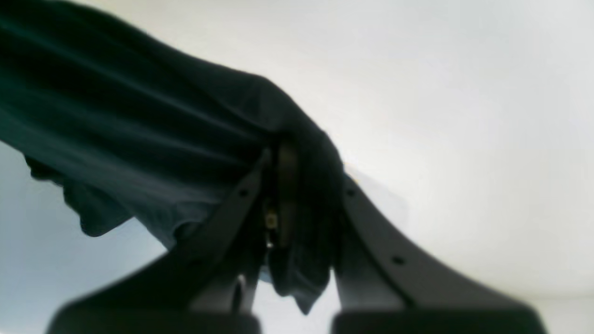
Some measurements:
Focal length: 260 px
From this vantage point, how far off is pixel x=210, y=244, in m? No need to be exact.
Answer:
0.06 metres
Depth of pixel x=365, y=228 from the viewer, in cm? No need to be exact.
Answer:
7 centimetres
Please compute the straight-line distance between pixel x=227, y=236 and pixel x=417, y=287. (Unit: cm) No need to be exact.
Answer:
5 centimetres
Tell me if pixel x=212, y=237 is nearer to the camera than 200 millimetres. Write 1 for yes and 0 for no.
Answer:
1
